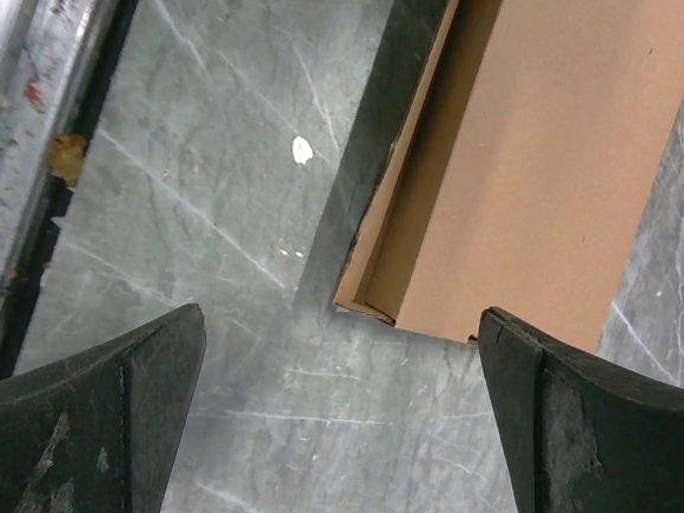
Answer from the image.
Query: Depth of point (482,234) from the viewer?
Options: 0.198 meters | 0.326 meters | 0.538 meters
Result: 0.198 meters
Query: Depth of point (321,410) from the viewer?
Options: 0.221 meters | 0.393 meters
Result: 0.221 meters
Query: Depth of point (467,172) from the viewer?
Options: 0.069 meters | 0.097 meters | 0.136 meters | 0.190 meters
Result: 0.190 meters
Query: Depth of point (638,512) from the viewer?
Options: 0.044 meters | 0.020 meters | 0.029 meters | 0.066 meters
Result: 0.066 meters
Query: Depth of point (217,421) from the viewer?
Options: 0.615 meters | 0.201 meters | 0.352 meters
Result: 0.201 meters
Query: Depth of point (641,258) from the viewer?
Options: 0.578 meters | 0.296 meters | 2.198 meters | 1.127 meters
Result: 0.296 meters
